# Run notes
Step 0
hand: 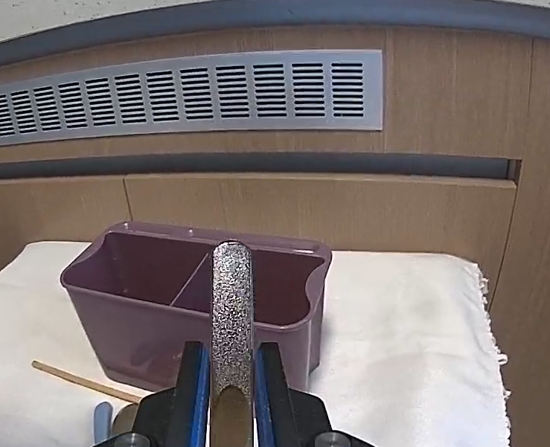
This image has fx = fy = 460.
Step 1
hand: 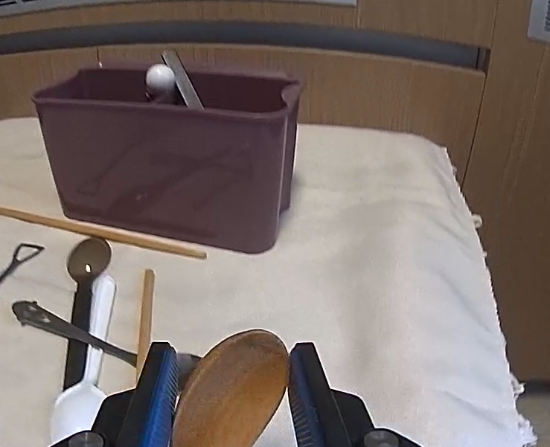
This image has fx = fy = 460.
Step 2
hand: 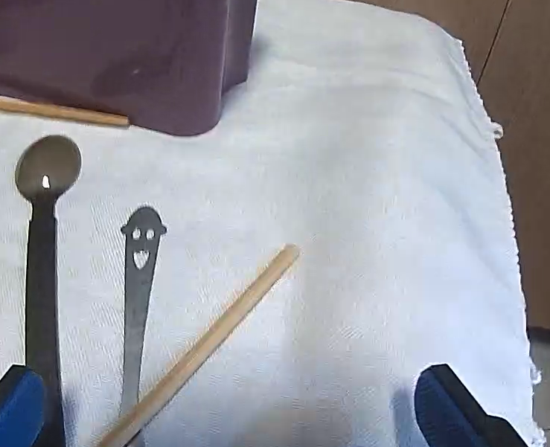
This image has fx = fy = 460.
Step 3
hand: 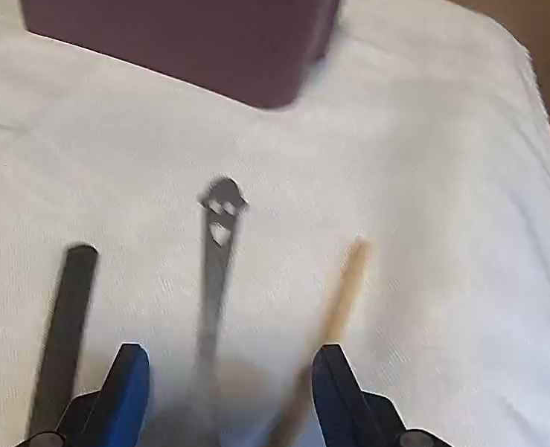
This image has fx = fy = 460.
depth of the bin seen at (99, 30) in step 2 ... 18 cm.
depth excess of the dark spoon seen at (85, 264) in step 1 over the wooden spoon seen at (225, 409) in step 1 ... 19 cm.
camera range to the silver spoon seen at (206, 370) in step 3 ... 14 cm.
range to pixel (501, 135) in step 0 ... 41 cm.
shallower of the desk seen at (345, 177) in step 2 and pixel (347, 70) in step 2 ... The desk seen at (345, 177) in step 2.
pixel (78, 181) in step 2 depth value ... 19 cm.
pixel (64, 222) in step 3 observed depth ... 16 cm.
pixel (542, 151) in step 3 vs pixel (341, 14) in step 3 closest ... Pixel (542, 151) in step 3.
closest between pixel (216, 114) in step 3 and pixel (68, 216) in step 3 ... Pixel (68, 216) in step 3.
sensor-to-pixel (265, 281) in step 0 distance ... 34 cm.
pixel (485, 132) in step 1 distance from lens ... 48 cm.
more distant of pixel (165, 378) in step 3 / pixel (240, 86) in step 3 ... Pixel (240, 86) in step 3.
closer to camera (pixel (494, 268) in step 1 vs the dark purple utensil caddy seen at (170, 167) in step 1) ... The dark purple utensil caddy seen at (170, 167) in step 1.
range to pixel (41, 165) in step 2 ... 19 cm.
